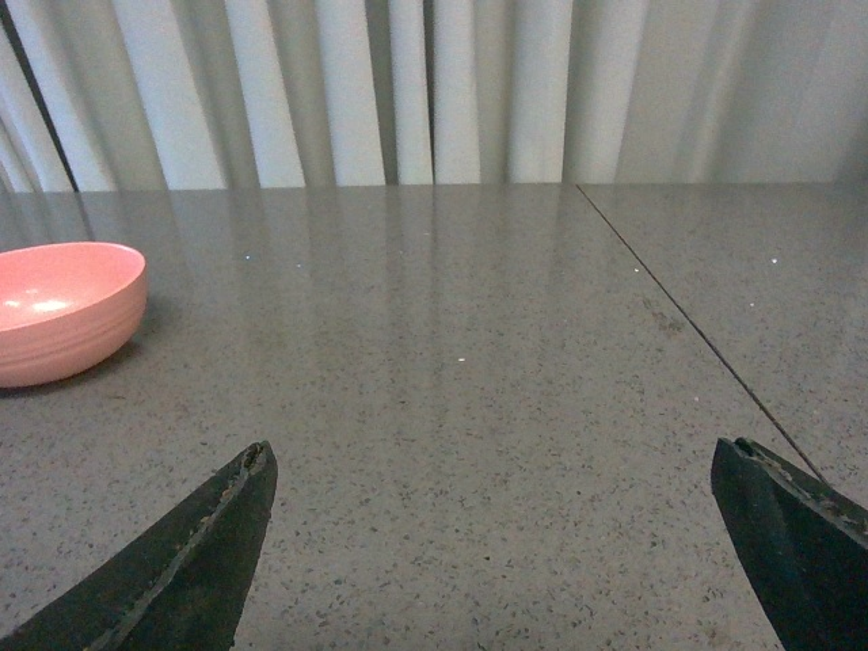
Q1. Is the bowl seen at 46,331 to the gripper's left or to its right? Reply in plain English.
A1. The bowl seen at 46,331 is positioned to the gripper's left.

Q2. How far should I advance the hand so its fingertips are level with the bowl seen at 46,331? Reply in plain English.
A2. Moving straight along its axis, the tool tip reaches the level of the bowl seen at 46,331 after 16.8 centimetres.

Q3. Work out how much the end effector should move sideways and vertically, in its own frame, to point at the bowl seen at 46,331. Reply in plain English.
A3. In the tool frame, pointing the fingers straight at the bowl seen at 46,331 calls for a shift of 21.3 centimetres to the left and 7.1 centimetres down.

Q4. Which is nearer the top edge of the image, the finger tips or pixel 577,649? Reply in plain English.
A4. The finger tips are closer to the top edge than pixel 577,649.

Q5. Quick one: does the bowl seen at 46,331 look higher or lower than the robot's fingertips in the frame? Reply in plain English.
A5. In the frame, the bowl seen at 46,331 appears higher than the robot's fingertips.

